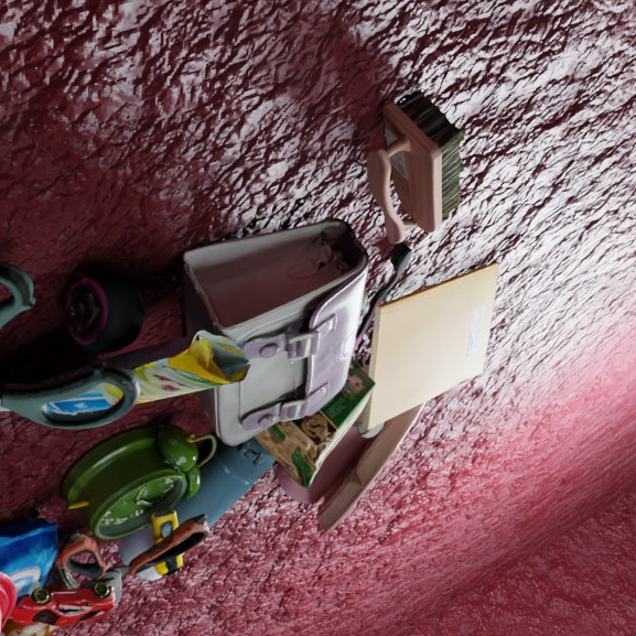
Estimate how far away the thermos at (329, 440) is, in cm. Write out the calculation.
Opposite edges: (276, 464), (373, 385)
True size across the line of sight ~ 14.6 cm
Apparent size = sqrt((373 - 276)**2 + (464 - 385)**2) = 125 px
Focal length ~ 1010 px
Depth = focal length * true size / apparent size = 1010 * 14.6 / 125 = 118.0 cm
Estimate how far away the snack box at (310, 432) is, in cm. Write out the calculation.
Opposite edges: (278, 464), (371, 378)
True size across the line of sight ~ 12.6 cm
Apparent size = sqrt((371 - 278)**2 + (464 - 378)**2) = 127 px
Depth = focal length * true size / apparent size = 1010 * 12.6 / 127 = 100.2 cm
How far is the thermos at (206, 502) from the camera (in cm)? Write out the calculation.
Opposite edges: (136, 575), (265, 450)
True size across the line of sight ~ 19.7 cm
Apparent size = sqrt((265 - 136)**2 + (575 - 450)**2) = 180 px
Depth = focal length * true size / apparent size = 1010 * 19.7 / 180 = 110.5 cm
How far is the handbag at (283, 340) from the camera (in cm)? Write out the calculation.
Opposite edges: (242, 238), (241, 443)
True size across the line of sight ~ 17.4 cm
Apparent size = sqrt((242 - 241)**2 + (443 - 238)**2) = 205 px
Depth = focal length * true size / apparent size = 1010 * 17.4 / 205 = 85.7 cm
